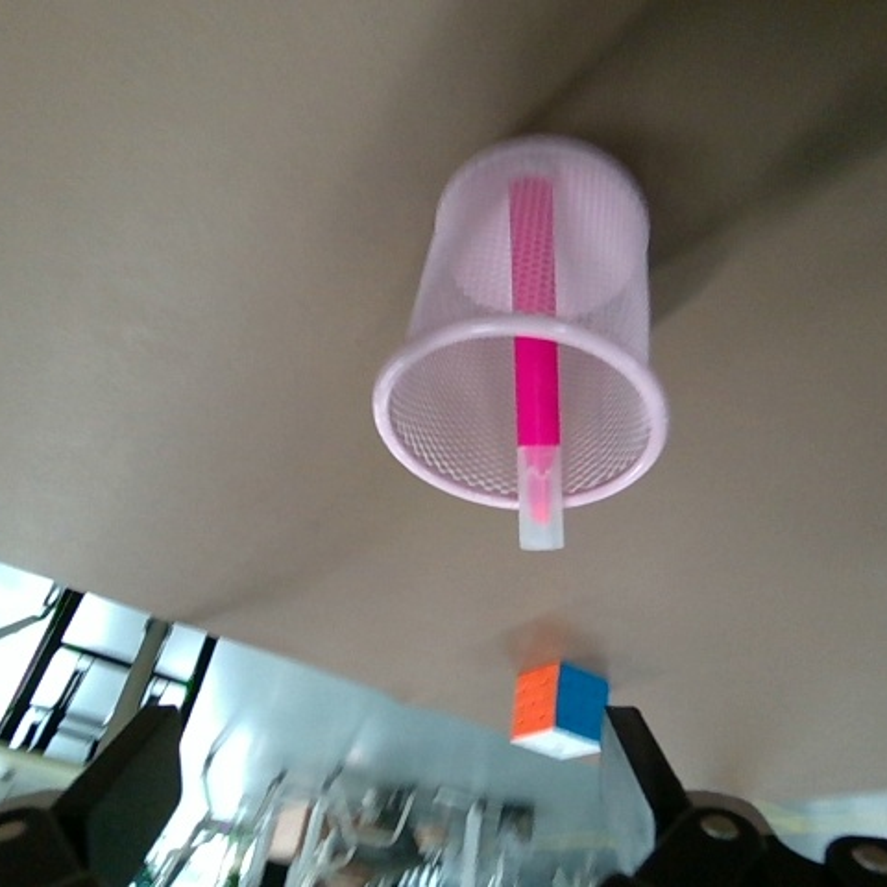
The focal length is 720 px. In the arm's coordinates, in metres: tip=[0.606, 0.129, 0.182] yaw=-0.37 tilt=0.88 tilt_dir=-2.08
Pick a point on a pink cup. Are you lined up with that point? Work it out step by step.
Pink cup: at (451, 298)
Spot straight below the gripper: (487, 221)
Gap right in the picture ≈ -0.003 m
Gap up in the picture ≈ 0.030 m (measured parallel to the ground, though from here the point appears below the landing spot)
Picture right, in the arm's axes = (cos(yaw), sin(yaw)) = (cos(-0.37), sin(-0.37)) = (0.932, -0.362)
Picture up, in the arm's axes = (-sin(yaw), cos(yaw)) = (0.362, 0.932)
Move = gap right × picture right + gap up × picture up = -0.003 × (0.932, -0.362) + 0.030 × (0.362, 0.932) = (0.008, 0.029) m
New position = tip + move = (0.606, 0.129) + (0.008, 0.029) = (0.614, 0.158) m
Length of the move = √(0.008² + 0.029²) = 0.030 m
Lined up (within 0.02 m)? 0.030 ≥ 0.02, so no
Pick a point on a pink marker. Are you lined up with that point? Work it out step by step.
Pink marker: at (534, 353)
Spot straight below the gripper: (487, 221)
Gap right in the picture ≈ 0.022 m
Gap up in the picture ≈ 0.000 m
Picture right, in the arm's axes = (cos(yaw), sin(yaw)) = (cos(-0.37), sin(-0.37)) = (0.932, -0.362)
Picture up, in the arm's axes = (-sin(yaw), cos(yaw)) = (0.362, 0.932)
Move = gap right × picture right + gap up × picture up = 0.022 × (0.932, -0.362) + 0.000 × (0.362, 0.932) = (0.021, -0.008) m
New position = tip + move = (0.606, 0.129) + (0.021, -0.008) = (0.627, 0.121) m
Length of the move = √(0.021² + (-0.008)²) = 0.022 m
Lined up (within 0.02 m)? 0.022 ≥ 0.02, so no
